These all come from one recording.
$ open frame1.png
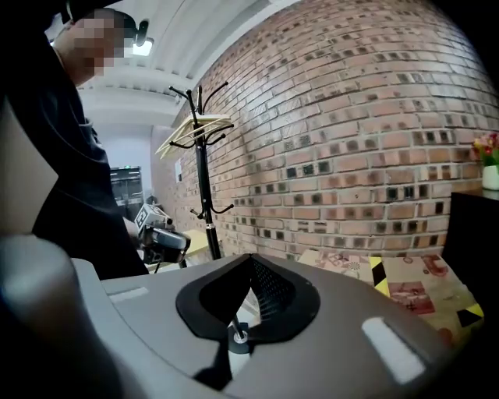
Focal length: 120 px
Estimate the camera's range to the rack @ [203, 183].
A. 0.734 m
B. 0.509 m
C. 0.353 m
B.
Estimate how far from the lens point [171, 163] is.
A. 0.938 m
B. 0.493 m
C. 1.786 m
C.
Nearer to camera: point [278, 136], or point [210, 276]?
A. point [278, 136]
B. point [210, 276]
B.
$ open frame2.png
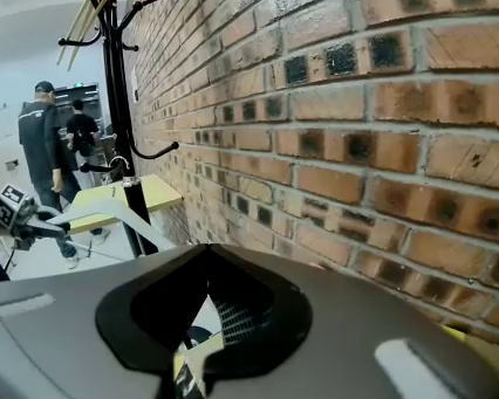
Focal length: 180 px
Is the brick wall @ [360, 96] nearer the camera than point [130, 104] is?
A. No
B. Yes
B.
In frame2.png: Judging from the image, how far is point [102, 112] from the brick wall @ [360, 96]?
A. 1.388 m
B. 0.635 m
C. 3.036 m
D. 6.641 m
D.
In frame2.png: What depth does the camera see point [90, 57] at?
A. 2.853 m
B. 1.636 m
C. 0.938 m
A.
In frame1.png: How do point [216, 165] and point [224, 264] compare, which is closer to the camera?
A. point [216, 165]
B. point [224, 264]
B.
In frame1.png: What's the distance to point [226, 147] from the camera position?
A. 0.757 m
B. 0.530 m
A.
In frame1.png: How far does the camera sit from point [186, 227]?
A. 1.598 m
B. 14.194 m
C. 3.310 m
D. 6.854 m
A.
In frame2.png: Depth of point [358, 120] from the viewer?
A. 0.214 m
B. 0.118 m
A.
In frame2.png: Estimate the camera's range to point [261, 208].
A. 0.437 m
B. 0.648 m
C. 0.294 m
A.
